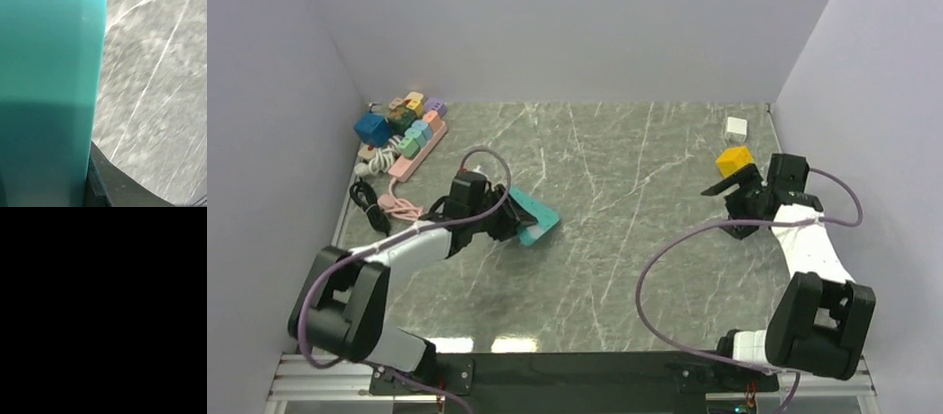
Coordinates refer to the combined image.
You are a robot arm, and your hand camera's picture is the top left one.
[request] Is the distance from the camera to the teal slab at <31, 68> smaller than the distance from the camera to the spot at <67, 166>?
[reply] Yes
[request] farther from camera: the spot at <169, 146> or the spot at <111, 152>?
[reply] Farther: the spot at <169, 146>
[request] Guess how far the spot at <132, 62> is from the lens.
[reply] It's about 0.321 metres away.
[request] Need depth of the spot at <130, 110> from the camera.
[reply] I'd say 0.349 metres.
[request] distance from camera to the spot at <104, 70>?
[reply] It's about 0.288 metres away.
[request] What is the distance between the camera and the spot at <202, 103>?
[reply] That's 0.528 metres.
